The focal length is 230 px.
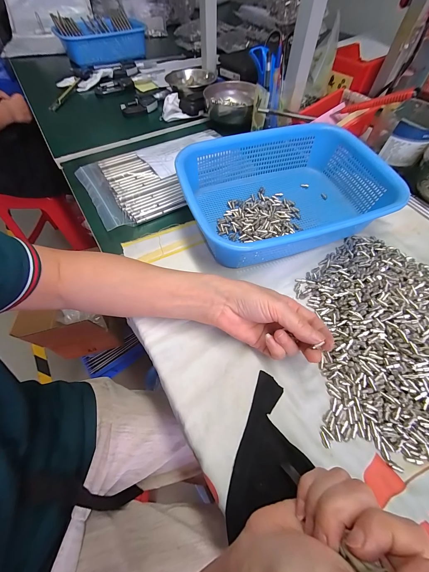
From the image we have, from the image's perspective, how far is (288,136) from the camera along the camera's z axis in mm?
374

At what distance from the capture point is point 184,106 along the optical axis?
0.53m

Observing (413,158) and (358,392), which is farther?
(413,158)

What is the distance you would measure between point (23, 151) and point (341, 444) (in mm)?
1123

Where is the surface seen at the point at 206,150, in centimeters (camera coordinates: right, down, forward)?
(-1.1, -20.3, 34.6)

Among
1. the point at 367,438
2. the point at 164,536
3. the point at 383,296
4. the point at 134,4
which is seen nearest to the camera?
the point at 367,438

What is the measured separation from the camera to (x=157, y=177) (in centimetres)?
39.8

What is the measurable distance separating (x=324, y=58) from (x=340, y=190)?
331 millimetres

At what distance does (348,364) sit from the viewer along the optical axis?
246mm

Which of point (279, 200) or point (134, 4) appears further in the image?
point (134, 4)

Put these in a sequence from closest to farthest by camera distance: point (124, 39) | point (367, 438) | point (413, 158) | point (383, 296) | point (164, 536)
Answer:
point (367, 438) < point (383, 296) < point (164, 536) < point (413, 158) < point (124, 39)

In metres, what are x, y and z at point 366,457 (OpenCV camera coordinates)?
(0.137, 0.155, 0.208)

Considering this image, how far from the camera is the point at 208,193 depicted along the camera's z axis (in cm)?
39.2

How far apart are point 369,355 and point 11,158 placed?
1130 millimetres

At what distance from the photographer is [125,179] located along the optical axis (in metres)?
0.39

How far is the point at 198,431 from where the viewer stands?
0.720 ft

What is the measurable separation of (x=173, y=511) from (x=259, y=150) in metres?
0.61

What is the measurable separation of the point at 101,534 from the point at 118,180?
0.54 meters

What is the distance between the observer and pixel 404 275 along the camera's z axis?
0.946ft

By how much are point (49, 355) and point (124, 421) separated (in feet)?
2.66

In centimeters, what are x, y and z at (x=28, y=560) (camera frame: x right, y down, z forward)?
(-19.8, 29.2, 24.6)

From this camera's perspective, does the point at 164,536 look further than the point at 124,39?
No

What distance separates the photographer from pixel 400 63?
508 mm
